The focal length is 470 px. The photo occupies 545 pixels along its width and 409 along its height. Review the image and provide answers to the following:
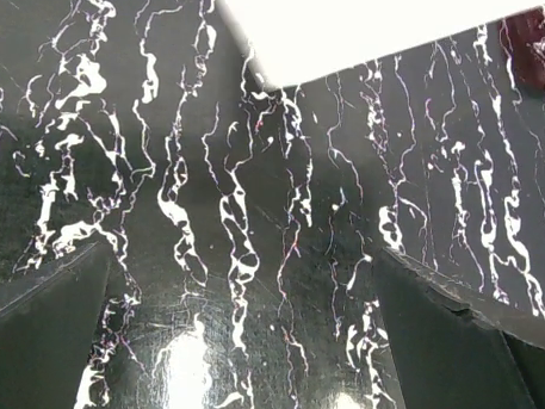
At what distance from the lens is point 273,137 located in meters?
0.452

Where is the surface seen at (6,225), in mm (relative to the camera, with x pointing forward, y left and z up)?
(338, 200, -16)

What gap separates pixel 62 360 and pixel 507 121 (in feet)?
1.991

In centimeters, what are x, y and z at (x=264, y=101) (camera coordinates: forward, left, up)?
(46.0, 0.9, 10.1)

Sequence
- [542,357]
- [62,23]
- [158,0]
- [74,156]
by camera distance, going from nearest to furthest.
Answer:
[542,357]
[74,156]
[62,23]
[158,0]

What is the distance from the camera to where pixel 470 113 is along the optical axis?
0.569 m

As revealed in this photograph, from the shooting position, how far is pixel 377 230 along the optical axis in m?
0.466

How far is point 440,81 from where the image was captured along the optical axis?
1.858 feet

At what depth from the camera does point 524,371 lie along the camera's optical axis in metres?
0.074

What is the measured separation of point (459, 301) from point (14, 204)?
340 millimetres

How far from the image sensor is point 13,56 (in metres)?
0.377

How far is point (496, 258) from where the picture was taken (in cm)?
51.6

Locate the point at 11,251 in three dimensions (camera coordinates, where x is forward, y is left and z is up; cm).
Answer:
(33.4, 19.5, -3.5)

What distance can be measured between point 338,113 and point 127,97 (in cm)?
21.5

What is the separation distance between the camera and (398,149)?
1.668 feet

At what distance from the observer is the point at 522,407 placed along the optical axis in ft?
0.246

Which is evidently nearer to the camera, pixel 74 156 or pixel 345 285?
pixel 74 156

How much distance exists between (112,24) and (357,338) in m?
0.365

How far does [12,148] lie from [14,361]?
0.319 metres

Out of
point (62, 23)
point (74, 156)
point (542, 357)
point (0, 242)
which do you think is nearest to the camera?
point (542, 357)

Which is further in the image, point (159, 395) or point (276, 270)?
point (276, 270)

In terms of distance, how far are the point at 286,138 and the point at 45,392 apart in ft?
1.236

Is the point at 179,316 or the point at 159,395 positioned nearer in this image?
the point at 159,395
